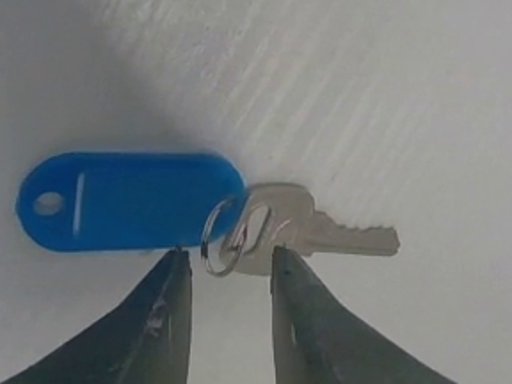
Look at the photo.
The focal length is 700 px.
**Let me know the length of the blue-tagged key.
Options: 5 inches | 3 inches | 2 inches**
2 inches

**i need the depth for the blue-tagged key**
6 inches

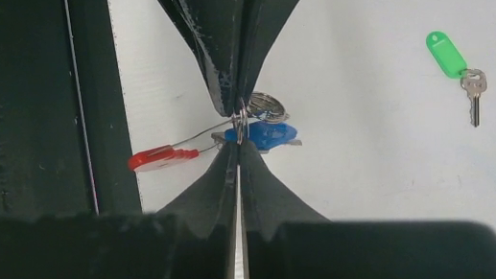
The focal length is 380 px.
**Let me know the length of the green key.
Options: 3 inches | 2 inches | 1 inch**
2 inches

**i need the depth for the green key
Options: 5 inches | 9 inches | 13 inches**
13 inches

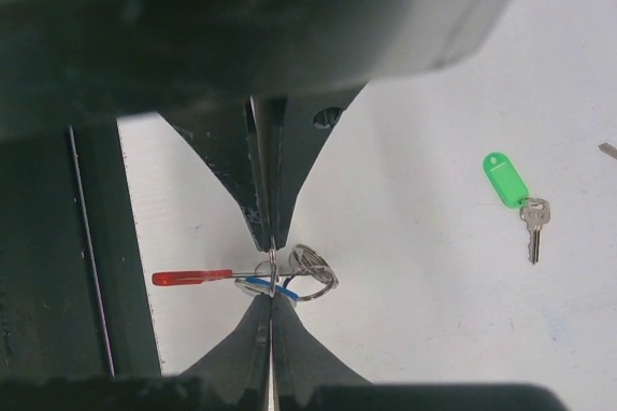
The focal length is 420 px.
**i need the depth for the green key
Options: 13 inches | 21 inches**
13 inches

